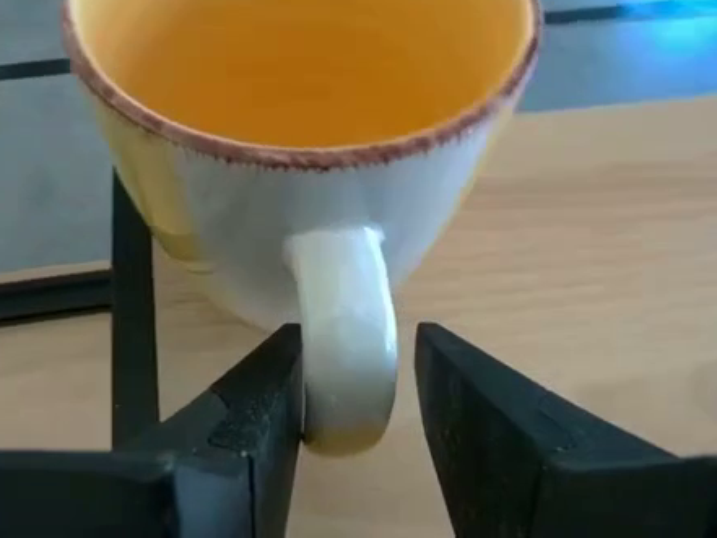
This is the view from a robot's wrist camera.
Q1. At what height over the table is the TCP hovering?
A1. 6.1 cm

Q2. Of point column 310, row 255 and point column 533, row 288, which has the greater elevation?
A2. Point column 310, row 255

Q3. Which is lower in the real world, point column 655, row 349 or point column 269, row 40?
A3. Point column 655, row 349

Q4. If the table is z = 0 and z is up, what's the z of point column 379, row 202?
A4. 9.2 cm

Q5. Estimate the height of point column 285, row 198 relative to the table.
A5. 9.5 cm

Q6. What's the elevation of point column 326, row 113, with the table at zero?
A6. 5.9 cm

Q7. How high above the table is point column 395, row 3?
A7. 8.9 cm

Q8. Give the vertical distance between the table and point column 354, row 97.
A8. 6.5 cm

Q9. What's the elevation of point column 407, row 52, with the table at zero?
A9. 8.1 cm

